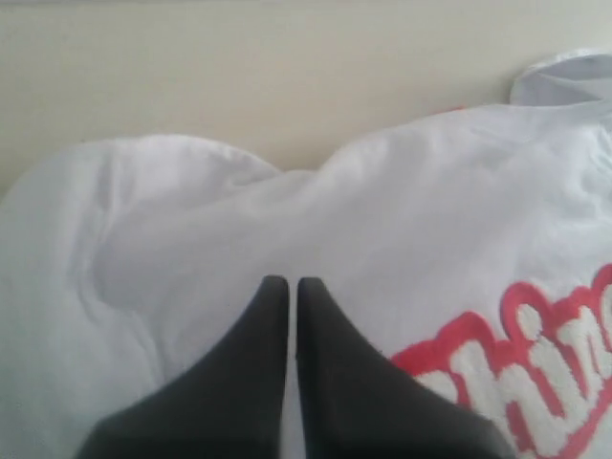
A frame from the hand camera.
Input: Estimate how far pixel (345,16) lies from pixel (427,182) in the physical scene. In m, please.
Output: 0.102 meters
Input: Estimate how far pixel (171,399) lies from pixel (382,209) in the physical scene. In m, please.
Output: 0.128 meters
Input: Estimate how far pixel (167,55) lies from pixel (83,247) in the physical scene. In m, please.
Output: 0.086 meters
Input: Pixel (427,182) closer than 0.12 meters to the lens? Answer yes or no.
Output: No
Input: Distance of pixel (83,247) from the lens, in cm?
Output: 13.0 centimeters
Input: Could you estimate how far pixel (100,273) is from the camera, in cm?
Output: 13.3 centimeters
